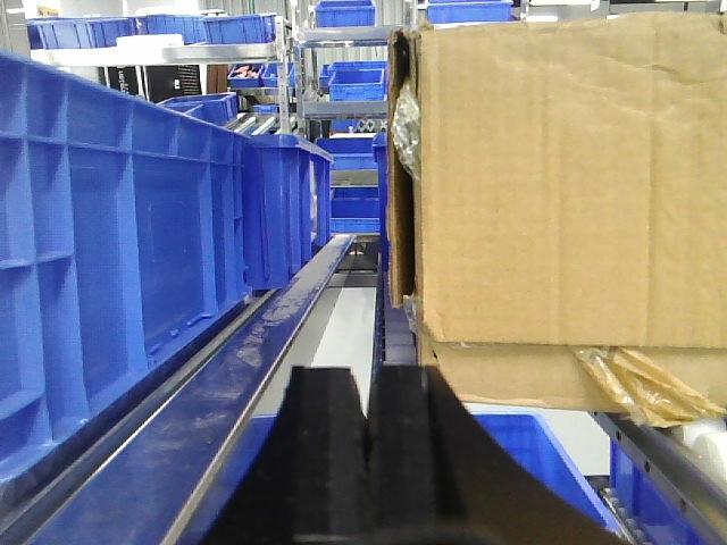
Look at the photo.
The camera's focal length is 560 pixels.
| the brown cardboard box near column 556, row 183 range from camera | 27.1 centimeters |
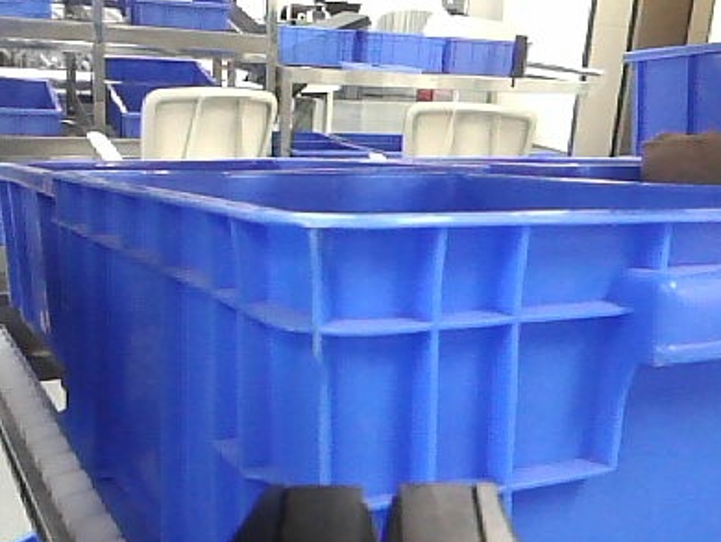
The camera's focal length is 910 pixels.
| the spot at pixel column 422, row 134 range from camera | 260.1 centimeters |
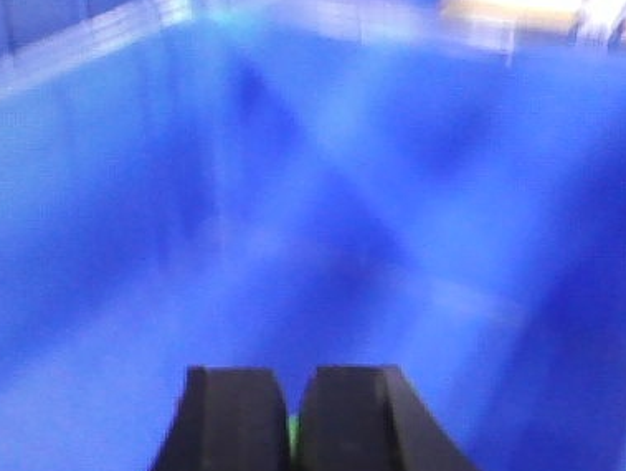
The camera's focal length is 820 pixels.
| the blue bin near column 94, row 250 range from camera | 45.7 centimeters |
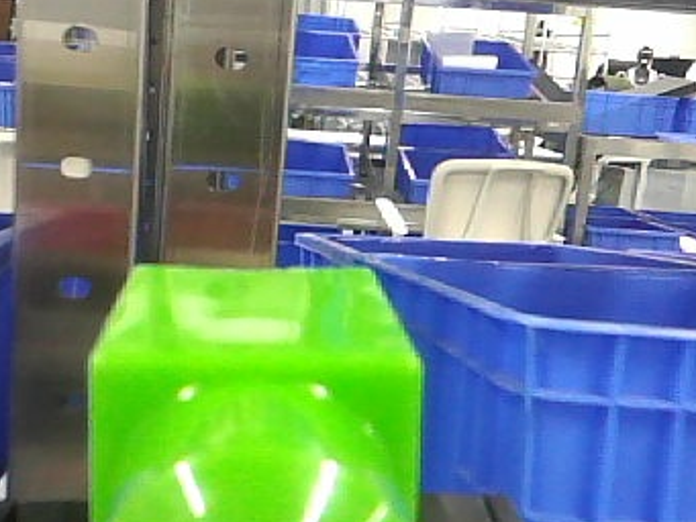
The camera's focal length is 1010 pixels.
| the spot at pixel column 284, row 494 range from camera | 7.9 centimeters |
